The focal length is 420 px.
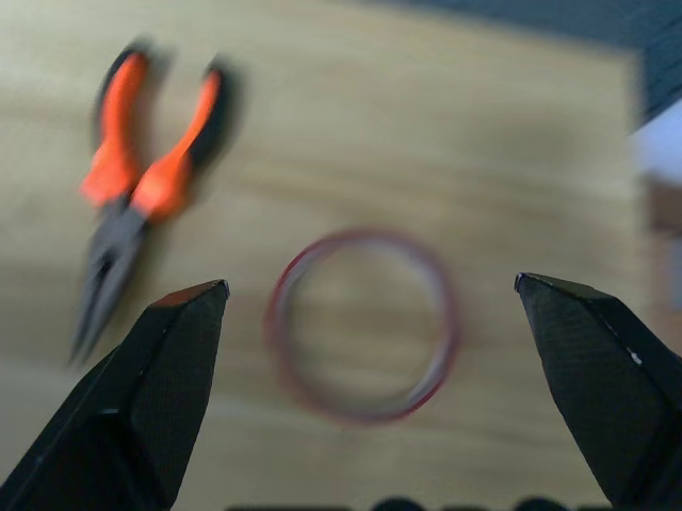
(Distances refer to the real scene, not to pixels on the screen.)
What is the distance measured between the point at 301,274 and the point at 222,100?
0.327 feet

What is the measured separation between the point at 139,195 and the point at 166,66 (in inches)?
3.21

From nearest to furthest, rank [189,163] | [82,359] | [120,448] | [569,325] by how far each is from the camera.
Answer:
1. [120,448]
2. [569,325]
3. [82,359]
4. [189,163]

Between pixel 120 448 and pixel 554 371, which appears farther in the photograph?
pixel 554 371

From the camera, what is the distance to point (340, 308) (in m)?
0.202

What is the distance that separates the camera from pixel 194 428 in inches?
3.14

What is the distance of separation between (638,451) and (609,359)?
0.014 m

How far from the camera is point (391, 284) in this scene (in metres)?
0.208

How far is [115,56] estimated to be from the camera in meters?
0.223

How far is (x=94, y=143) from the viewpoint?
0.683 ft

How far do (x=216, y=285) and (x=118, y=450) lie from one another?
4.3cm

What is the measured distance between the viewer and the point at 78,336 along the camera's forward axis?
180mm

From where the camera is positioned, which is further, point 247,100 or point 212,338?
point 247,100

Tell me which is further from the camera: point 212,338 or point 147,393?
point 212,338

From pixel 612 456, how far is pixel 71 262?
20.8 centimetres

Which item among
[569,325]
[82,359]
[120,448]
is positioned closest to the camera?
[120,448]

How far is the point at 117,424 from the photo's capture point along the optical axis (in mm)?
59

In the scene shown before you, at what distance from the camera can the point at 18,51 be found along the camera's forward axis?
216mm

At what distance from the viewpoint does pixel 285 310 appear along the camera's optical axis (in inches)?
7.77

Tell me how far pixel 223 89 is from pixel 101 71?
0.216 ft

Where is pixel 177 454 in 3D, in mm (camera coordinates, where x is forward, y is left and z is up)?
(72, 28, -35)

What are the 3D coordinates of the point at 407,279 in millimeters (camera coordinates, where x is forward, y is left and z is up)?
(209, -36, -12)

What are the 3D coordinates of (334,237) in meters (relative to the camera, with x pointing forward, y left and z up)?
(0.211, 0.001, 0.008)
